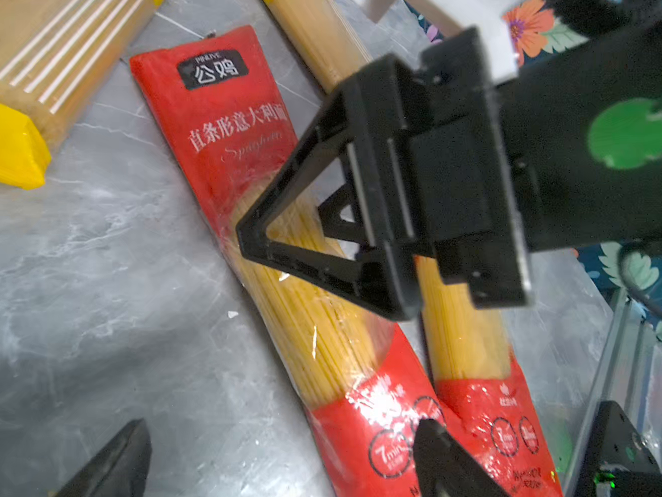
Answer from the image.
[request] Is the camera more than 0.3 metres away from the inner red pack near (235, 112)? Yes or no?
[reply] No
[request] Is the camera more than 0.2 metres away from point (399, 215)? Yes or no?
[reply] No
[request] Is the camera more than 0.3 metres away from point (327, 236)? Yes or no?
[reply] No
[request] Is the camera more than 0.32 metres away from point (279, 284)? Yes or no?
[reply] No
[request] Is the camera more than 0.2 metres away from point (181, 12)? Yes or no?
[reply] Yes
[request] Is the camera more than 0.1 metres away from point (212, 261)? Yes or no?
[reply] Yes
[request] Any idea how far point (75, 96) is from the inner red pack near (235, 112) (meters)? Answer in a sentence.
[reply] The straight-line distance between point (75, 96) and the inner red pack near (235, 112) is 0.080 metres.
[request] Figure out the depth difference between point (520, 447) and the closer point (75, 96)
[meters] Answer in a sentence.
[reply] The camera's distance to point (520, 447) is greater than its distance to point (75, 96) by 0.081 metres.
